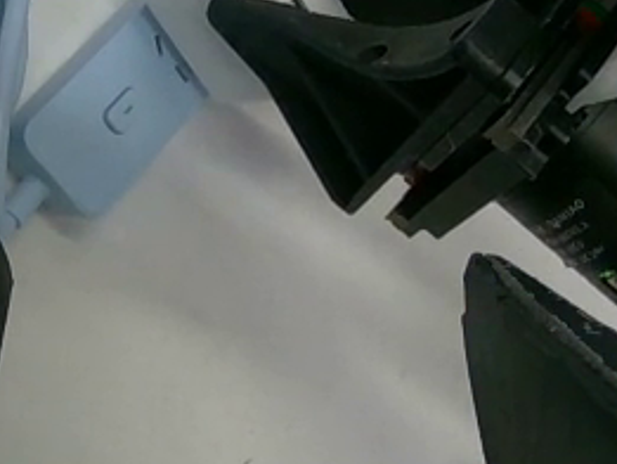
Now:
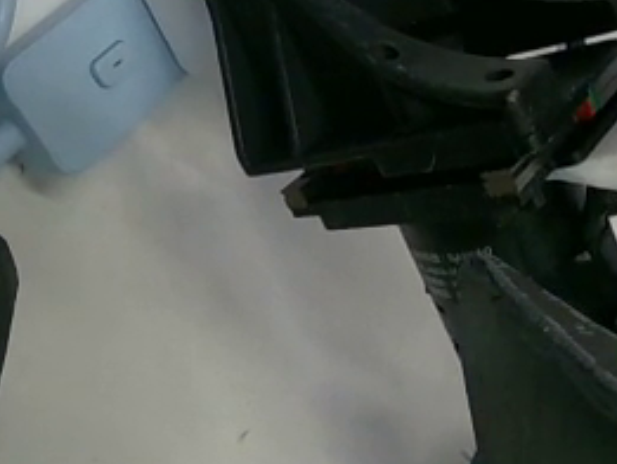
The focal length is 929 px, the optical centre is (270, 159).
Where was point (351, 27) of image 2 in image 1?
moved
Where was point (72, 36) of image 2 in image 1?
[80, 89]
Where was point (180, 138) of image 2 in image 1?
[185, 181]
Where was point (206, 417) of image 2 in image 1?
[209, 449]
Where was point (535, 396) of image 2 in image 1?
on the gripper
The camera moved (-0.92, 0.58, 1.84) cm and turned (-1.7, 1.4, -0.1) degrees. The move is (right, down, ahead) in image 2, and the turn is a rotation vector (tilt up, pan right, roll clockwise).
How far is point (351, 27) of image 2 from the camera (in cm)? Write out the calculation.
Match in image 1: it moved, so can't triangulate
Estimated depth ~ 24.9 cm
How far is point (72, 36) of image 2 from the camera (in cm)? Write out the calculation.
Match in image 1: (80, 89)
Lens distortion: small
Corrected for the turn = (80, 89) rotated by (1.7, -1.4, 0.1) degrees = (56, 60)
Shift in y = 60 - 36 = 24 px
Pixels from centre = 60 - 159 = -99 px
Depth = (focal length * move down - pixels from centre * move ahead) / shift = (929 * 0.58 - (-99) * 1.84) / 24 = (538.82 - (-182.16)) / 24 = 720.98 / 24 = 30.0 cm
